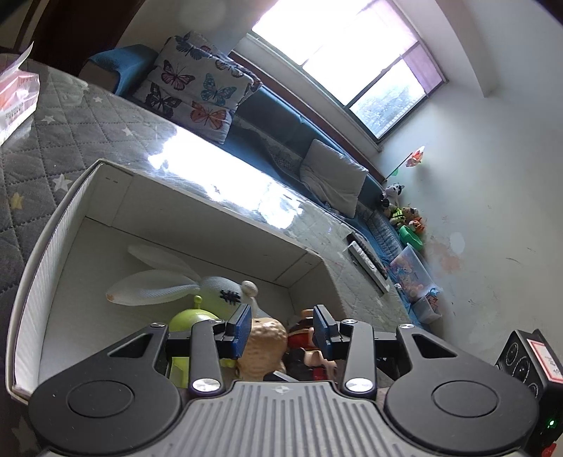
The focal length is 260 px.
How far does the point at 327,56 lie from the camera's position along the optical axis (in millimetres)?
2064

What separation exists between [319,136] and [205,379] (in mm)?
2056

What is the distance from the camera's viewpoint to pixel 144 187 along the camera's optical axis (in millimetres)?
197

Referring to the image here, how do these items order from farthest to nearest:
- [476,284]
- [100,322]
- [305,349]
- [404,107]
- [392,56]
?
[404,107] > [392,56] > [476,284] > [305,349] > [100,322]

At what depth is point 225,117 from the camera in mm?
1342

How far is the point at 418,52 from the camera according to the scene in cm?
201.2

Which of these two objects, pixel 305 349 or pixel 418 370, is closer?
pixel 418 370

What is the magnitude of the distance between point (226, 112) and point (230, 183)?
3.795 ft

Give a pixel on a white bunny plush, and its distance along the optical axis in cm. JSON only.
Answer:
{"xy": [158, 287], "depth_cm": 18.1}

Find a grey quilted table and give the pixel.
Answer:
[70, 133]

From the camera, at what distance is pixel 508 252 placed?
4.788ft

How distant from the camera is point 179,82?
3.732ft

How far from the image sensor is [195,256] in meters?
0.271

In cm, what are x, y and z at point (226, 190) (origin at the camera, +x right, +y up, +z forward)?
(-9.4, 9.5, 41.4)

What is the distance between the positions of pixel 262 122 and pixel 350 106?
1.351 metres

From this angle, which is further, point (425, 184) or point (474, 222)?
point (425, 184)

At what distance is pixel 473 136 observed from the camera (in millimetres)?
1881

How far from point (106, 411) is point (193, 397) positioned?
25mm

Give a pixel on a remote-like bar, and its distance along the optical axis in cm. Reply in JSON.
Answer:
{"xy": [366, 264], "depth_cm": 62.5}

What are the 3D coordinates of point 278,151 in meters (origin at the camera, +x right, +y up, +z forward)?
(-0.039, 0.704, 1.825)
